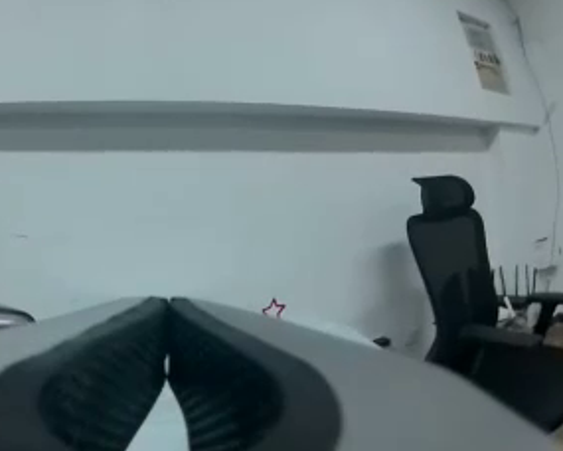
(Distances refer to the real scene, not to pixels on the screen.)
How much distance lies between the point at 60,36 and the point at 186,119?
24.34 inches

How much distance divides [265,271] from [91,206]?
2.480 ft

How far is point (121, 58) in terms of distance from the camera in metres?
0.849

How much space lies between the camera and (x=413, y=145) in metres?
1.661

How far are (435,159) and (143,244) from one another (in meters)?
1.620

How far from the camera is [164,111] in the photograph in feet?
3.429

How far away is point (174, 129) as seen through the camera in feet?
3.604

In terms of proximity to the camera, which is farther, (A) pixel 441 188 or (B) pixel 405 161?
(B) pixel 405 161

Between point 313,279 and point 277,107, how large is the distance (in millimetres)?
756

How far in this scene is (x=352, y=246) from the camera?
1.486 metres

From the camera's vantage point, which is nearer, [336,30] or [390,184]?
[336,30]

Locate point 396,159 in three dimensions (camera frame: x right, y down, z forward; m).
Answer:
(0.608, -0.319, 1.599)

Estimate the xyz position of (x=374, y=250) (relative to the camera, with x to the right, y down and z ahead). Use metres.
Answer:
(0.448, 0.125, 1.543)

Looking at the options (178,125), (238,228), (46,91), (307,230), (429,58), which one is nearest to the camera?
(46,91)

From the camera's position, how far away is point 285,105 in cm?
115.9

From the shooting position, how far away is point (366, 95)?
1317 mm

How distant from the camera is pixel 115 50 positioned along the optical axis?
32.91 inches

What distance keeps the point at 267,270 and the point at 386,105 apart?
2.979ft

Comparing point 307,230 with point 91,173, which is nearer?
point 91,173

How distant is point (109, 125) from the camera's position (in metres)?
0.979

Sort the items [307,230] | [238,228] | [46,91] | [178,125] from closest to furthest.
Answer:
[46,91] → [178,125] → [238,228] → [307,230]

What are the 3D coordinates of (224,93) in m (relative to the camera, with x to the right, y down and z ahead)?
(-0.193, -0.484, 1.027)

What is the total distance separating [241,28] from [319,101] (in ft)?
1.452
